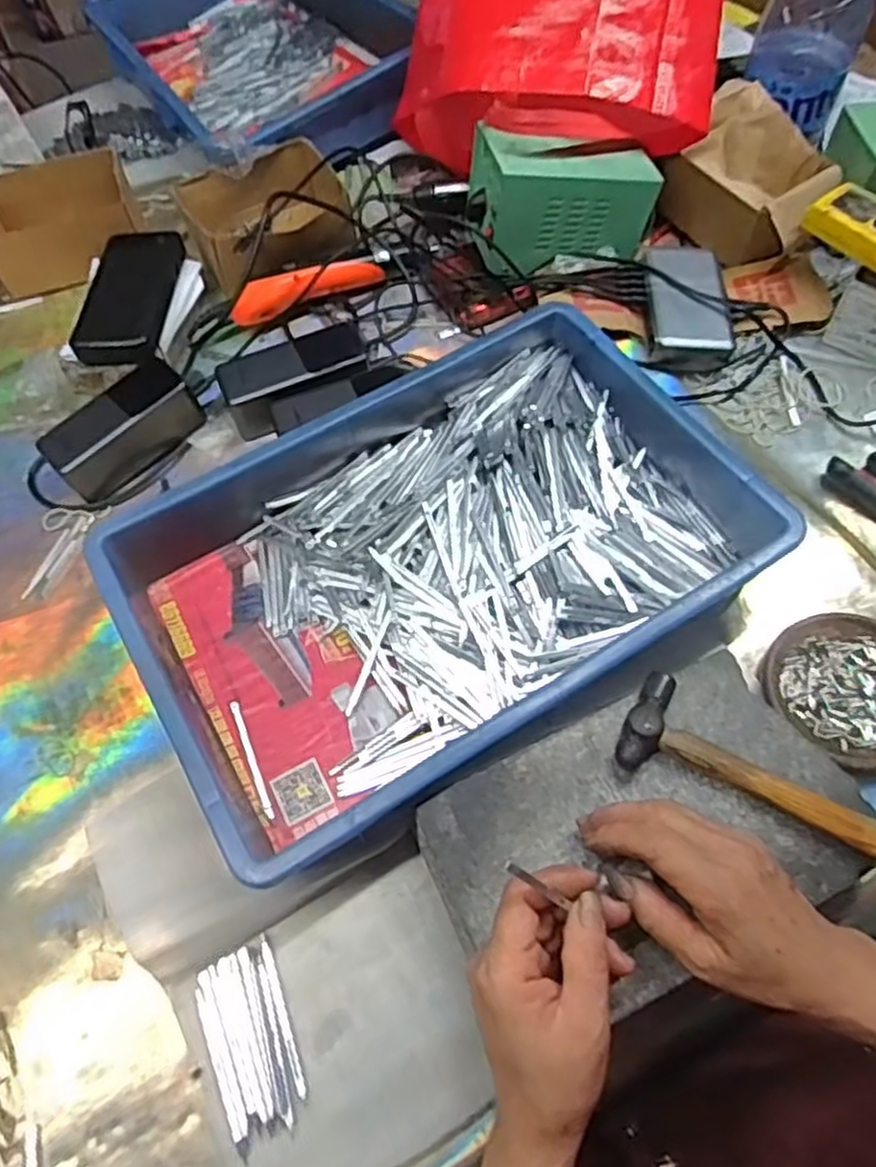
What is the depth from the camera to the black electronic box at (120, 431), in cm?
67.1
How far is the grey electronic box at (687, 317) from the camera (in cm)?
72.8
